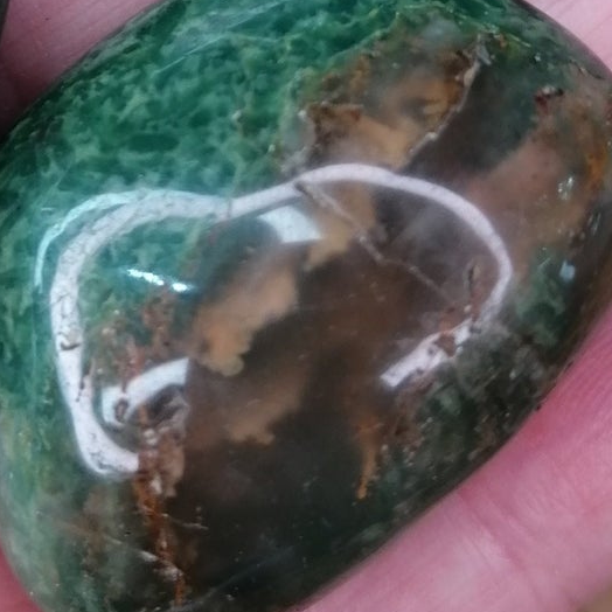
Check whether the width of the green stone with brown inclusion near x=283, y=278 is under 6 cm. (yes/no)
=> Yes
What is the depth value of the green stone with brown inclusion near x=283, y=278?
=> About 15.7 cm
